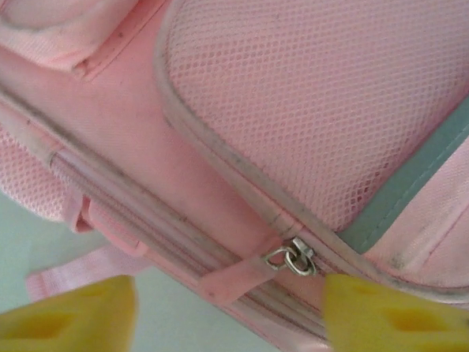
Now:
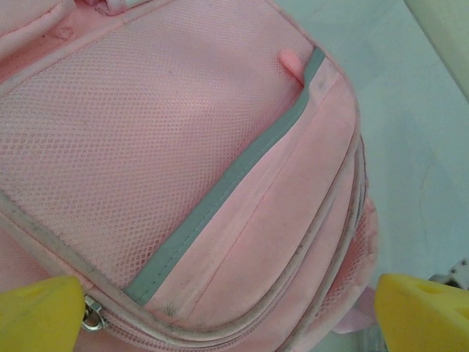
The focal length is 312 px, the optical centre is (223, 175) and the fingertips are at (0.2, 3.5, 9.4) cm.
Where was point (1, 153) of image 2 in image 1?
[193, 72]
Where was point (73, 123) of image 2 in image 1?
[264, 21]
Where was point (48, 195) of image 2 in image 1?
[246, 119]
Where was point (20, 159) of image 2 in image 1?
[211, 77]
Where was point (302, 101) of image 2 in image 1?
out of view
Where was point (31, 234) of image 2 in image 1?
[233, 166]
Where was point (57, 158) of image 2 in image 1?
[249, 71]
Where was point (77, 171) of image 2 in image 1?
[274, 85]
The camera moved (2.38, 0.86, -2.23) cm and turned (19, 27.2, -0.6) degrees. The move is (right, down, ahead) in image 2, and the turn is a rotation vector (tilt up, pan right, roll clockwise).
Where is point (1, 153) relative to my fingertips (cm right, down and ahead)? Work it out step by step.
In image 1: (193, 72)
Lens distortion: small
Corrected for the turn = (193, 72) rotated by (-19, -27.2, 0.6) degrees = (29, 172)
Shift in x = 29 - 1 = 28 px
Pixels from centre = 29 - 223 = -194 px
Depth = (focal length * move right - pixels from centre * move ahead) / shift = (312 * 2.38 - (-194) * (-2.23)) / 28 = (742.56 - 432.62) / 28 = 309.94 / 28 = 11.1 cm
Right of the camera = (x - centre x) * depth / focal length = (1 - 223) * 11.1 / 312 = -7.9 cm
Down from the camera = (y - centre y) * depth / focal length = (153 - 175) * 11.1 / 312 = -0.8 cm
From the fingertips = (right, down, depth) - fingertips = (-7.9, -0.8, 11.1) - (0.2, 3.5, 9.4) = (-8.1, -4.3, 1.7) cm
Between the fingers? no
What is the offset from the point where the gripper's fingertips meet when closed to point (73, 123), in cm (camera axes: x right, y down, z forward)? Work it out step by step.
In image 1: (264, 21)
Lens distortion: small
Corrected for the turn = (264, 21) rotated by (-19, -27.2, 0.6) degrees = (114, 132)
Shift in x = 114 - 73 = 41 px
Pixels from centre = 114 - 223 = -109 px
Depth = (focal length * move right - pixels from centre * move ahead) / shift = (312 * 2.38 - (-109) * (-2.23)) / 41 = (742.56 - 243.07) / 41 = 499.49 / 41 = 12.2 cm
Right of the camera = (x - centre x) * depth / focal length = (73 - 223) * 12.2 / 312 = -5.9 cm
Down from the camera = (y - centre y) * depth / focal length = (123 - 175) * 12.2 / 312 = -2.0 cm
From the fingertips = (right, down, depth) - fingertips = (-5.9, -2.0, 12.2) - (0.2, 3.5, 9.4) = (-6.1, -5.5, 2.8) cm
Between the fingers? no
